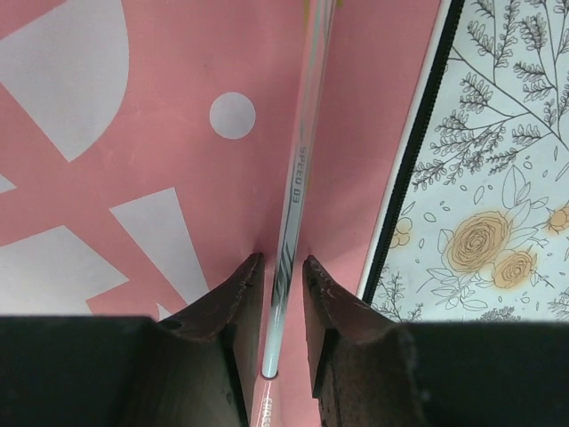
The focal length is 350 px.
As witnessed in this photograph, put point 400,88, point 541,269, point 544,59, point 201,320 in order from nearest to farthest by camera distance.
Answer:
point 201,320 < point 400,88 < point 544,59 < point 541,269

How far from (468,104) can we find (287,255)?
10.3 centimetres

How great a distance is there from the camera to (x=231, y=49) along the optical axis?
10.0 centimetres

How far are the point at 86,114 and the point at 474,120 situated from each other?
5.99 inches

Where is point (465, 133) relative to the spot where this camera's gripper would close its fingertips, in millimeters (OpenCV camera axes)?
(84, -57, 7)

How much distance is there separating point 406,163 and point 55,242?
0.447 ft

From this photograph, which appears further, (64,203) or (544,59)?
(544,59)

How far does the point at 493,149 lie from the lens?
0.164 meters

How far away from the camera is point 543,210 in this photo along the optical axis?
19.1cm

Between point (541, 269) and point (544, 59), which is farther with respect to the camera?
point (541, 269)

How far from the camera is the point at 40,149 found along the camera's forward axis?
94mm

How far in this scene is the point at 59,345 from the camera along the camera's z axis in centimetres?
3.3

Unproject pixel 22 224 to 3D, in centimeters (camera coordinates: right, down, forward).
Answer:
(-7.6, 0.2, 9.9)

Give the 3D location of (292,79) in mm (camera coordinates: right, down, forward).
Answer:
(2, -43, 108)

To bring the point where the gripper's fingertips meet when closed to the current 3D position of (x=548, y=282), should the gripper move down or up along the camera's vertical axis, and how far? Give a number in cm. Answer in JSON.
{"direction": "down", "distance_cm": 2.3}

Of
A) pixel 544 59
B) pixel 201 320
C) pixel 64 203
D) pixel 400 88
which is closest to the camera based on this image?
pixel 201 320

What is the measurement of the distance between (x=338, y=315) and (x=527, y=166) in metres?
0.151

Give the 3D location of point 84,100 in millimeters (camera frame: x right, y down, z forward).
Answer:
(-55, -31, 93)

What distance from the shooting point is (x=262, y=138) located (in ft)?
0.373

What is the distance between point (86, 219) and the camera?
0.103 m

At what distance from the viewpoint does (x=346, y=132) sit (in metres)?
0.123

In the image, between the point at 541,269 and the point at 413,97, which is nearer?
the point at 413,97

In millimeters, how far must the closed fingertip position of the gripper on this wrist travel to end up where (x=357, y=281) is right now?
40

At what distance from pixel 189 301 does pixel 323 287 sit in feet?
0.173

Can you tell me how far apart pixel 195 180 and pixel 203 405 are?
0.070 metres

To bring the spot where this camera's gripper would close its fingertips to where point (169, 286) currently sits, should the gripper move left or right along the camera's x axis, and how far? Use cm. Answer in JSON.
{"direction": "left", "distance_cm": 3.9}

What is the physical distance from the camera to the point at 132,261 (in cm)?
11.3
